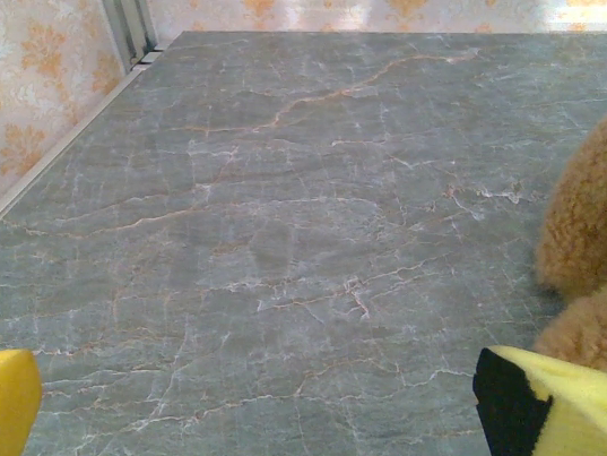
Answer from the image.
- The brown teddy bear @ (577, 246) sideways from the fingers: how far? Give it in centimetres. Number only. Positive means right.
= +13.1
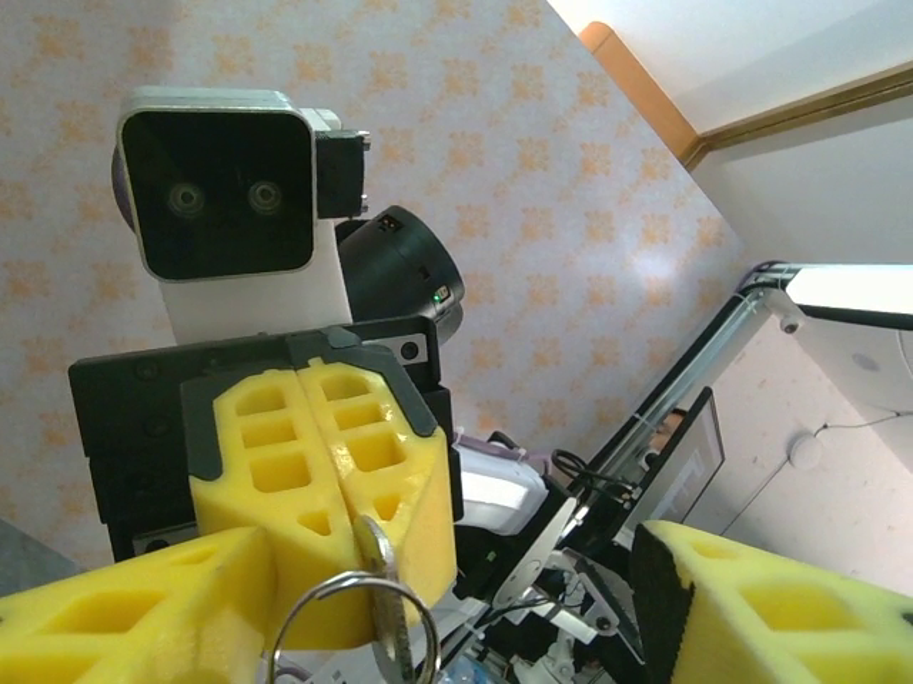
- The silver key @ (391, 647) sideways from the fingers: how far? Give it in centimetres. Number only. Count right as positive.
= -1.0
